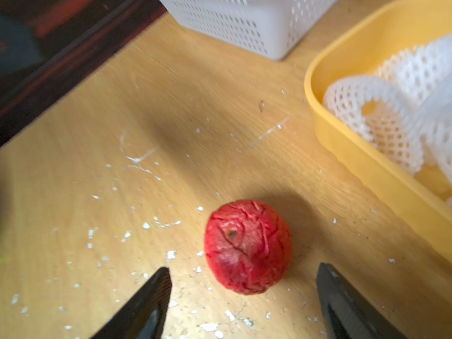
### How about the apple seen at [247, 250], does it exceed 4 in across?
No.

